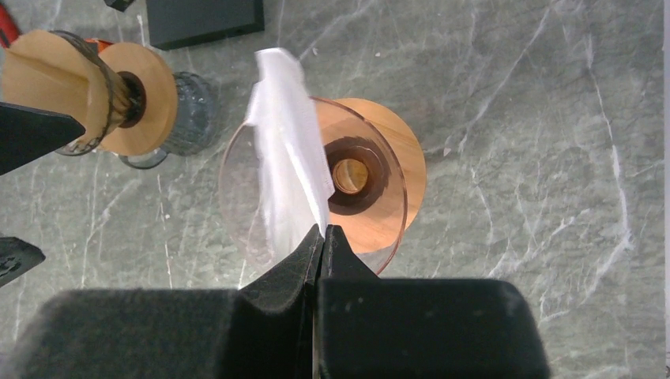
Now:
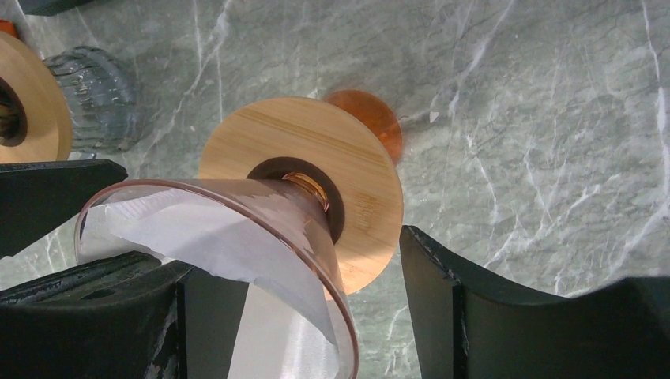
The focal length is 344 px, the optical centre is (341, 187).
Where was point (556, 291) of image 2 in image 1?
[541, 311]
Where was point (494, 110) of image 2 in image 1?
[493, 151]
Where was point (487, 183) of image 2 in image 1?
[486, 209]
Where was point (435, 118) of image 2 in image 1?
[448, 153]
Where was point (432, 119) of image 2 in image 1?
[445, 153]
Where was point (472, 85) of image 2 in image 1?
[477, 131]
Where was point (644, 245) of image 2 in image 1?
[612, 273]
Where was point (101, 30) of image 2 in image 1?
[200, 64]
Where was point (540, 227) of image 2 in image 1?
[528, 250]
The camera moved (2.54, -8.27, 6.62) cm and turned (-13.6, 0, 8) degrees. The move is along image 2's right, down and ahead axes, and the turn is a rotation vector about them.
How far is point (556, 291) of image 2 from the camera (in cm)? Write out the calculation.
Same point in image 1: (541, 311)
Lens distortion: small
Without the rotation = (541, 311) rotated by (13.6, 0, -8) degrees = (541, 198)
Shift in y = 198 - 291 = -93 px
Pixels from centre = 198 - 187 = 11 px
Depth = (focal length * move down - pixels from centre * move ahead) / shift = (344 * (-8.27) - 11 * 6.62) / (-93) = (-2844.88 - 72.82) / (-93) = -2917.7 / (-93) = 31.4 cm
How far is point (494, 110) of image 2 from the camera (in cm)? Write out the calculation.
Same point in image 1: (493, 151)
Lens distortion: small
Without the rotation = (493, 151) rotated by (13.6, 0, -8) degrees = (490, 42)
Shift in y = 42 - 110 = -68 px
Pixels from centre = 42 - 187 = -145 px
Depth = (focal length * move down - pixels from centre * move ahead) / shift = (344 * (-8.27) - (-145) * 6.62) / (-68) = (-2844.88 - (-959.9)) / (-68) = -1884.98 / (-68) = 27.7 cm
